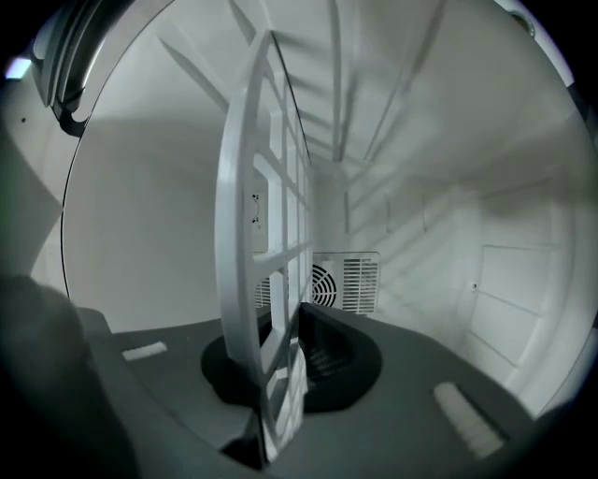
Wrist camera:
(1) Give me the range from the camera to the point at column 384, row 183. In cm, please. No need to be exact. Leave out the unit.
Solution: 17
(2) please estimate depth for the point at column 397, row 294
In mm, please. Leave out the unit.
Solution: 171
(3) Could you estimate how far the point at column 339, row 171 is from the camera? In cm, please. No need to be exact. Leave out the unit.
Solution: 18
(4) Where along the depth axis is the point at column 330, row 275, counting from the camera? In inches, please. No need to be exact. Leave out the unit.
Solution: 7
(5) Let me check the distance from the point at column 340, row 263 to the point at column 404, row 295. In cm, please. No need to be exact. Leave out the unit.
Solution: 11
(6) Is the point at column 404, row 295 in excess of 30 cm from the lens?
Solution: Nope.
